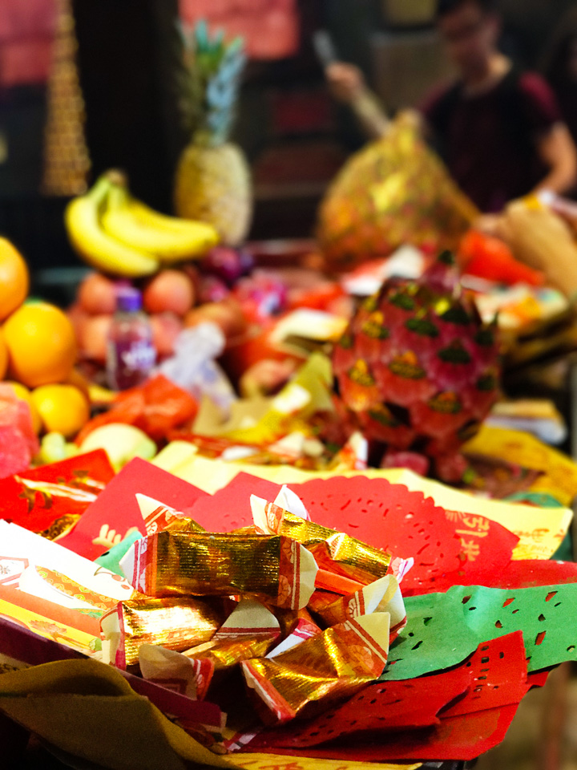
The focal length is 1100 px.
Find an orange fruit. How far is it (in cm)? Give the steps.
Position in the image: (61, 408)
Endpoints: (34, 390), (84, 423)
Size in the image = √((84 − 34)² + (423 − 390)²) = 60 px
Physical size ≈ 5.6 cm
Depth = focal length × physical size ÷ size in the image = 1100 × 5.6 ÷ 60 = 102.7 cm
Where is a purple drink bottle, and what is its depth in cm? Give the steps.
Position in the image: (129, 342)
Endpoints: (128, 387), (131, 286)
Size in the image = √((131 − 128)² + (387 − 286)²) = 101 px
Physical size ≈ 11.6 cm
Depth = focal length × physical size ÷ size in the image = 1100 × 11.6 ÷ 101 = 126.3 cm
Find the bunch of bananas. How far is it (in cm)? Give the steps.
Position in the image: (130, 232)
Endpoints: (66, 214), (207, 251)
Size in the image = √((207 − 66)² + (251 − 214)²) = 146 px
Physical size ≈ 19.3 cm
Depth = focal length × physical size ÷ size in the image = 1100 × 19.3 ÷ 146 = 145.4 cm
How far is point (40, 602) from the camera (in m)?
0.699
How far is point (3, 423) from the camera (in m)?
0.888
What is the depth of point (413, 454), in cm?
99.6
